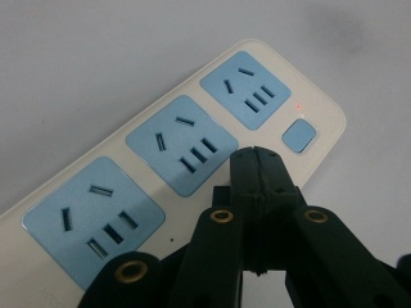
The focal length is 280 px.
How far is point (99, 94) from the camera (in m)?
0.145
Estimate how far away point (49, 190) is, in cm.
9.5
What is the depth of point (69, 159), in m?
0.129
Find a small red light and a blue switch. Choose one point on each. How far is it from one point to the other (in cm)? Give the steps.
Small red light: at (301, 116), depth ≈ 13.4 cm
Blue switch: at (298, 135), depth ≈ 12.9 cm
Offset across the image ≈ 1.0 cm
Depth offset = 13.4 − 12.9 = 0.5 cm
Total distance = √(offset across the image² + depth offset²) = √(1.0² + 0.5²) = 1.1 cm
